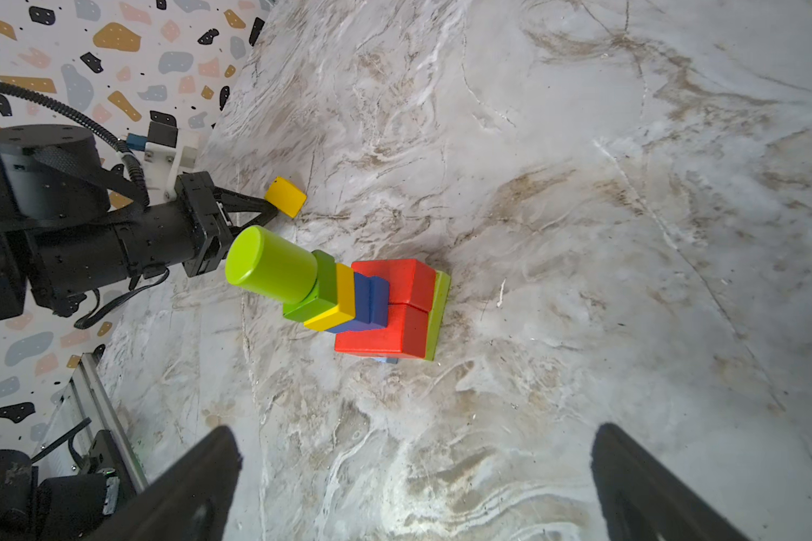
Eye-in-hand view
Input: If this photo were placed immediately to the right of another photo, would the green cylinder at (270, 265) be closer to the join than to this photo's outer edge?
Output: Yes
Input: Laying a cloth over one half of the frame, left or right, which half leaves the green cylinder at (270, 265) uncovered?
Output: Right
